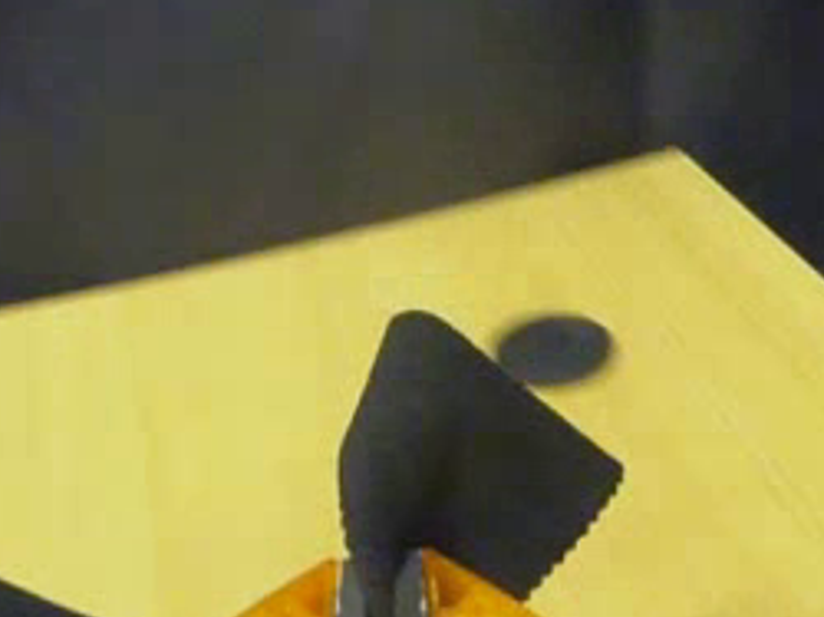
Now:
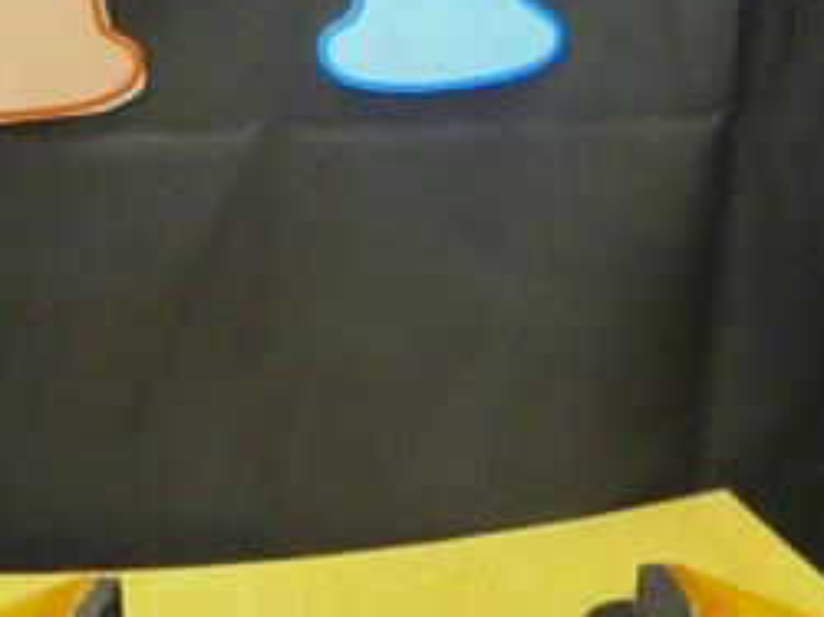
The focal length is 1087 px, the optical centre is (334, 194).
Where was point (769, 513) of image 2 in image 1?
[740, 181]
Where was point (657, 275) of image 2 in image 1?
out of view
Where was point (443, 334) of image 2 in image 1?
out of view
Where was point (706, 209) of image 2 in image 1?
out of view
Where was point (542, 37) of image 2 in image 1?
out of view
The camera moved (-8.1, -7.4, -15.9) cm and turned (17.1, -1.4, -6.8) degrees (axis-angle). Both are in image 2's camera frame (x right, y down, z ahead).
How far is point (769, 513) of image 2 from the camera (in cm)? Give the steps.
Same point in image 1: (740, 181)
Lens distortion: too large to triangulate
Estimated depth ≈ 82.4 cm
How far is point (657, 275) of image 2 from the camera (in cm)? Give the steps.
Same point in image 1: out of view, so can't triangulate
Estimated depth ≈ 74.2 cm
